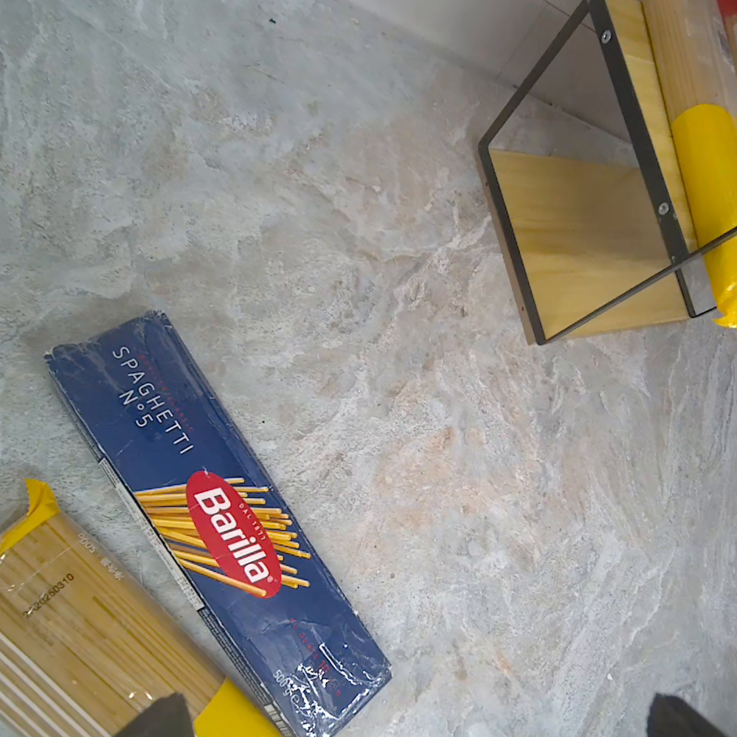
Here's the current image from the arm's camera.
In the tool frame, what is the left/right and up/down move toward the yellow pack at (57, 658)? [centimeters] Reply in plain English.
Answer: The in-plane displacement from the gripper axis to the yellow pack at (57, 658) amounts to 19.1 centimeters left and 12.8 centimeters down.
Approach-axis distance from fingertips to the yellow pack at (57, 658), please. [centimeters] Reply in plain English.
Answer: In the gripper's forward direction, the gap from the tips to the yellow pack at (57, 658) measures 11.7 centimeters.
